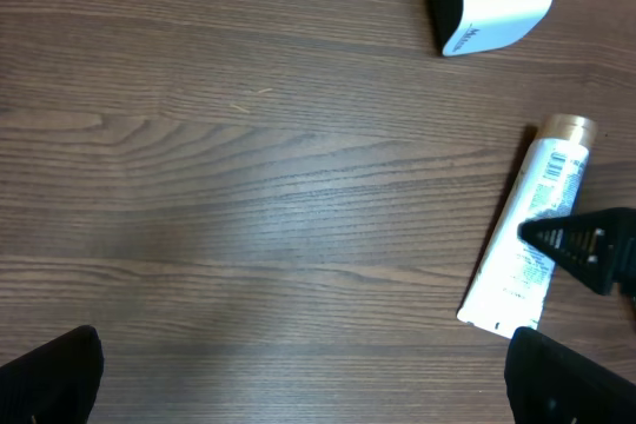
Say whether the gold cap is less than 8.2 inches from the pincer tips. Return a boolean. false
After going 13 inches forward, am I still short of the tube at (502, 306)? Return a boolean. false
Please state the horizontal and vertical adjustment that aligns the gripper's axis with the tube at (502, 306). 7.4 inches right and 6.3 inches down
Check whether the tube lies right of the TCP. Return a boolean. true
